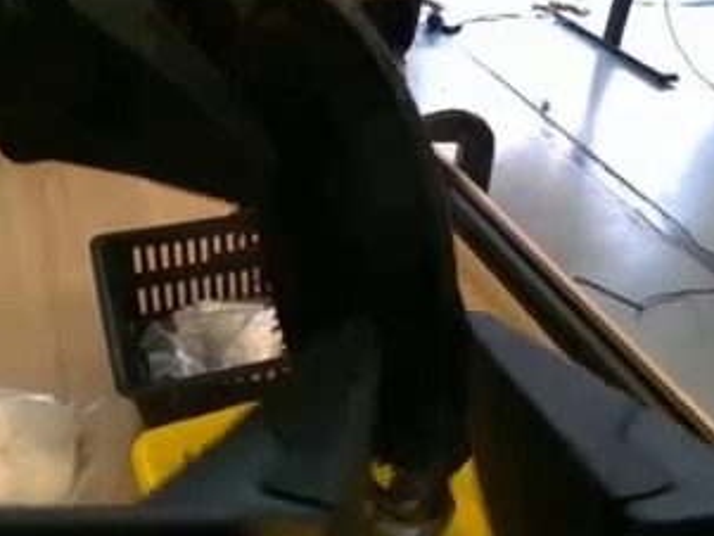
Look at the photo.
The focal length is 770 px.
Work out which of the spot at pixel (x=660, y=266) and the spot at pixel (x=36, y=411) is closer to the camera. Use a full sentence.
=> Comparing how far the spot at pixel (x=660, y=266) and the spot at pixel (x=36, y=411) are from the camera, the nearer is the spot at pixel (x=36, y=411).
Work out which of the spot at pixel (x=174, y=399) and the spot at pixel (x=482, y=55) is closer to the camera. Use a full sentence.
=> Comparing how far the spot at pixel (x=174, y=399) and the spot at pixel (x=482, y=55) are from the camera, the nearer is the spot at pixel (x=174, y=399).
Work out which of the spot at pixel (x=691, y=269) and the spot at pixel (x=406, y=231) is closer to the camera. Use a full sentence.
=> Comparing how far the spot at pixel (x=691, y=269) and the spot at pixel (x=406, y=231) are from the camera, the nearer is the spot at pixel (x=406, y=231).
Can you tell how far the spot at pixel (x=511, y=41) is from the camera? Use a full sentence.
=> In this image, the depth of the spot at pixel (x=511, y=41) is roughly 3.18 metres.
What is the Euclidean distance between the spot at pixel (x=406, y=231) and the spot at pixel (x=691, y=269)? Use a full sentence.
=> From the spot at pixel (x=406, y=231) to the spot at pixel (x=691, y=269) it is 2.03 metres.
